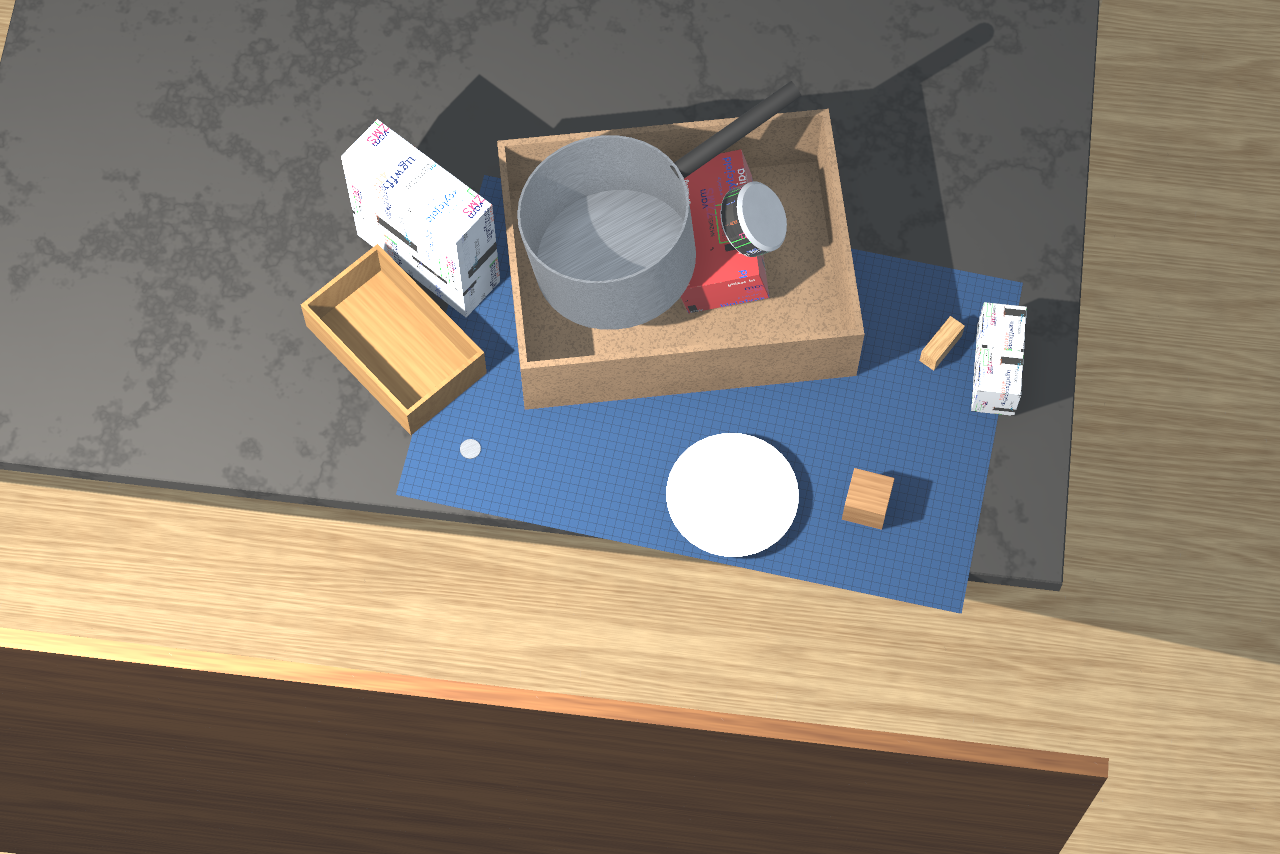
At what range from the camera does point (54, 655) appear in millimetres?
2668

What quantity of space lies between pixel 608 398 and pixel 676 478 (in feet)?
0.44

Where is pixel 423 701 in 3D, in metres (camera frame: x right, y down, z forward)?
(-0.218, 0.277, 2.659)

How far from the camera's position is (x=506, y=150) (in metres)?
3.16

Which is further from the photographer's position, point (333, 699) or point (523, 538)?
point (523, 538)

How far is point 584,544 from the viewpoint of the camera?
12.364 feet

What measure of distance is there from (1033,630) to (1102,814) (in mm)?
276

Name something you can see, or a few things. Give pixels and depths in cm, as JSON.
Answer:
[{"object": "coin", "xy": [470, 449], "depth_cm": 312.9}]

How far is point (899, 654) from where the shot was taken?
370.7 centimetres

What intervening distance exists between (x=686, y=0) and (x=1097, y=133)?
3.024 feet

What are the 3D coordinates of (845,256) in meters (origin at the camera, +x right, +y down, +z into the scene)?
(0.241, -0.200, 3.097)

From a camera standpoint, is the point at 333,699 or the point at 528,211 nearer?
the point at 333,699

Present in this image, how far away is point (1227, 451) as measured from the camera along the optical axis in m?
3.83

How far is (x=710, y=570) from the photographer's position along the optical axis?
3.75 metres

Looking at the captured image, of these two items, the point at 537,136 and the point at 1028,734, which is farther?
the point at 1028,734

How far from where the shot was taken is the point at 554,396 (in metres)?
3.12

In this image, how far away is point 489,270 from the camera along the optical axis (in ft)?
10.36

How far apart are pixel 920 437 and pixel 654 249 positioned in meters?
0.39
